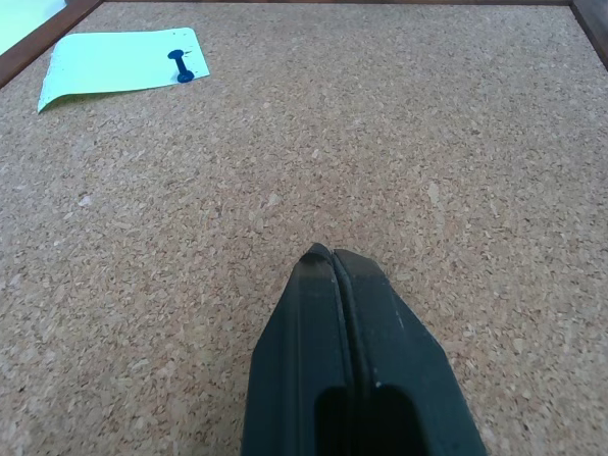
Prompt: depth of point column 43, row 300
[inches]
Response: 4.1 inches

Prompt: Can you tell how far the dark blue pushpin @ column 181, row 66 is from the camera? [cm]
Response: 18.0 centimeters

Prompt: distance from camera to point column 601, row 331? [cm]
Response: 9.3 centimeters

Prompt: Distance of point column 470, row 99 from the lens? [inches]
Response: 6.1 inches

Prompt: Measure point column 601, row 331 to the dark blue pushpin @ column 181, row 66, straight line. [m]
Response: 0.180 meters

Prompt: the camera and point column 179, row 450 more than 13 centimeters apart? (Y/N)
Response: N

